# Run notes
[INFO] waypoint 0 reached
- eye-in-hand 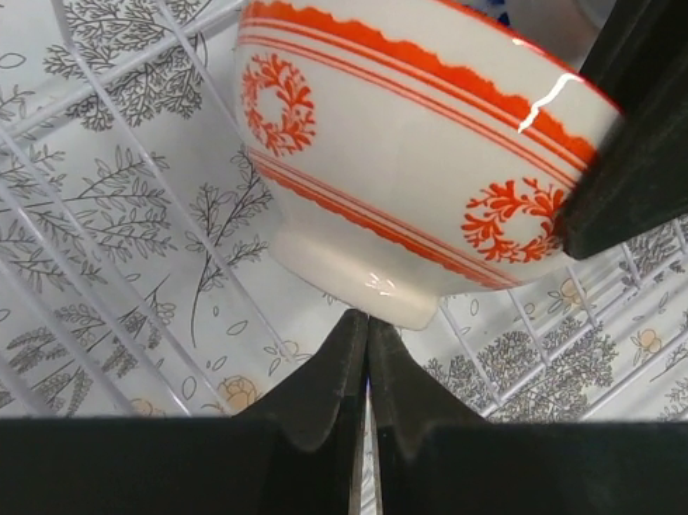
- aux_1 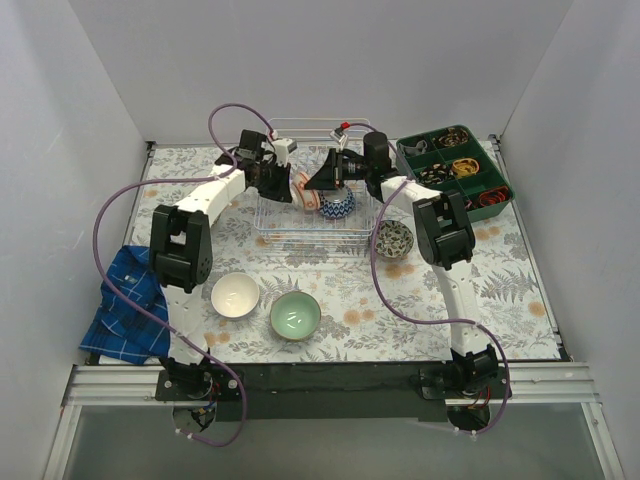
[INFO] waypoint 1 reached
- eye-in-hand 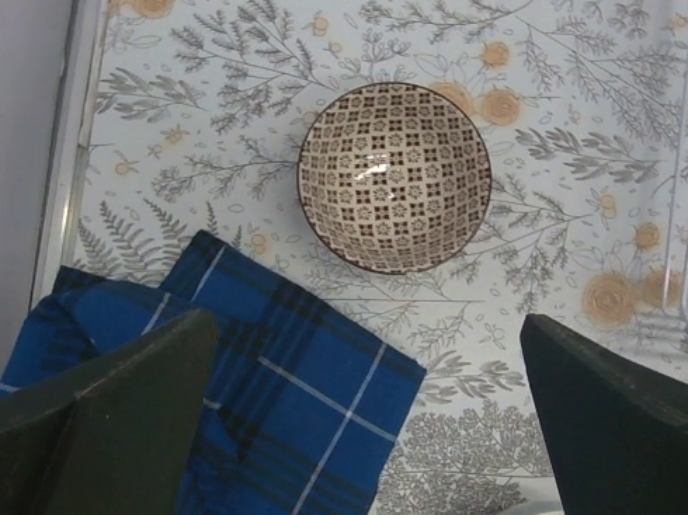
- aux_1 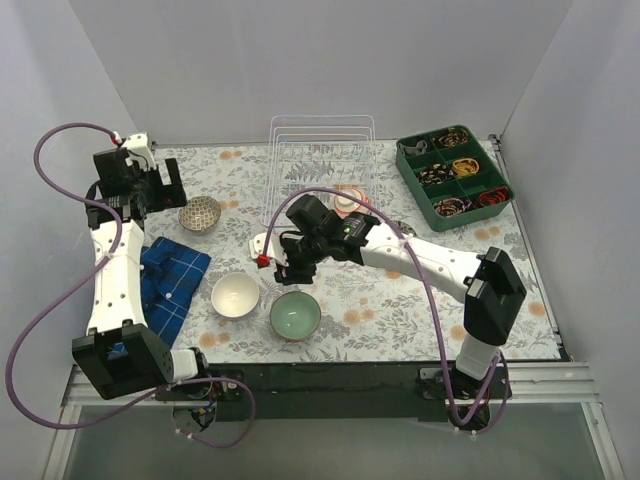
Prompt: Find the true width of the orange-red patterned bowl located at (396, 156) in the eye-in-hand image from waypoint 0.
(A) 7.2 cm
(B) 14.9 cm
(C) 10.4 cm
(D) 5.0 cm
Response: (A) 7.2 cm

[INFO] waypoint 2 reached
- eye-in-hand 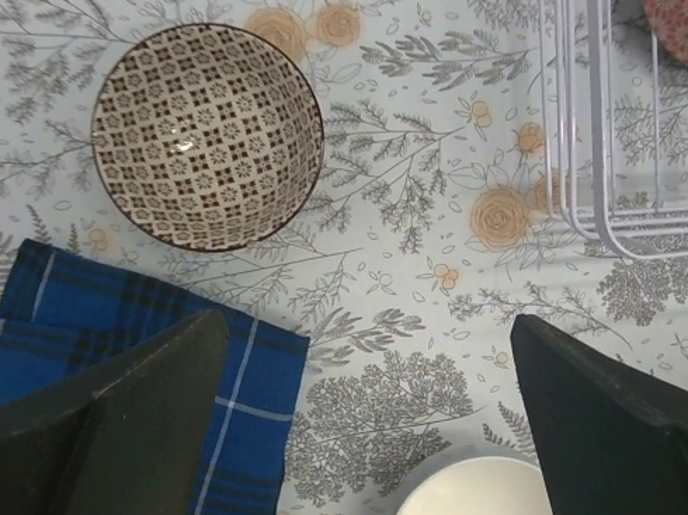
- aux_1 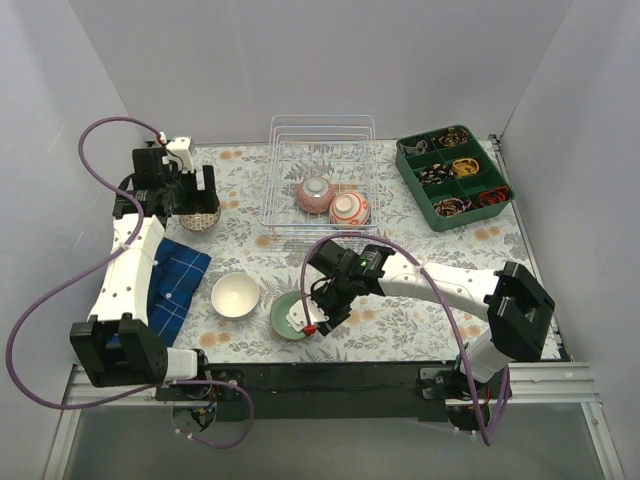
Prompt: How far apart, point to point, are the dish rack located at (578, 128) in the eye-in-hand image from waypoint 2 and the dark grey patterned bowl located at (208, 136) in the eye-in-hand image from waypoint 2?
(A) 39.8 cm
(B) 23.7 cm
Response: (B) 23.7 cm

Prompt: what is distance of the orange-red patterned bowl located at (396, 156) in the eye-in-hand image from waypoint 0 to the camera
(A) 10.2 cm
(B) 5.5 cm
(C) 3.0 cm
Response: (A) 10.2 cm

